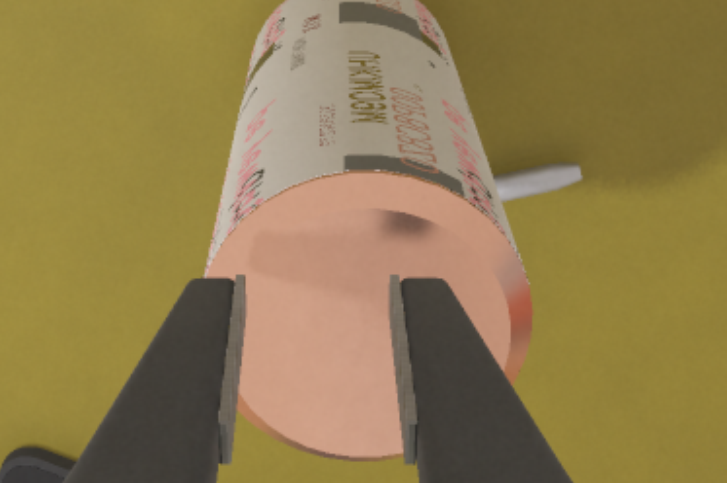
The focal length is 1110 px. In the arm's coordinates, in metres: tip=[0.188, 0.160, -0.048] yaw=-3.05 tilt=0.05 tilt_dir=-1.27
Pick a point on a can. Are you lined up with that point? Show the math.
Can: at (353, 213)
Spot straight below the gripper: (318, 254)
Gap right in the picture ≈ 0.005 m
Gap up in the picture ≈ 0.008 m
Picture right, in the arm's axes = (cos(yaw), sin(yaw)) = (cos(-3.05), sin(-3.05)) = (-0.996, -0.091)
Picture up, in the arm's axes = (-sin(yaw), cos(yaw)) = (0.091, -0.996)
Move = gap right * picture right + gap up * picture up = 0.005 * (-0.996, -0.091) + 0.008 * (0.091, -0.996) = (-0.004, -0.008) m
New position = tip + move = (0.188, 0.160) + (-0.004, -0.008) = (0.184, 0.152) m
Distance to move = sqrt((-0.004)^2 + (-0.008)^2) = 0.009 m
Lined up (within 0.02 m)? 0.009 < 0.02, so yes
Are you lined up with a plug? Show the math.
Plug: at (536, 180)
Spot straight below the gripper: (318, 254)
Gap right in the picture ≈ 0.057 m
Gap up in the picture ≈ -0.043 m, after correcting for the viewing angle (in raw pixels, the point is above the landing spot)
Picture right, in the arm's axes = (cos(yaw), sin(yaw)) = (cos(-3.05), sin(-3.05)) = (-0.996, -0.091)
Picture up, in the arm's axes = (-sin(yaw), cos(yaw)) = (0.091, -0.996)
Move = gap right * picture right + gap up * picture up = 0.057 * (-0.996, -0.091) + (-0.043) * (0.091, -0.996) = (-0.061, 0.038) m
New position = tip + move = (0.188, 0.160) + (-0.061, 0.038) = (0.127, 0.198) m
Distance to move = sqrt((-0.061)^2 + 0.038^2) = 0.072 m
Lined up (within 0.02 m)? 0.072 >= 0.02, so no
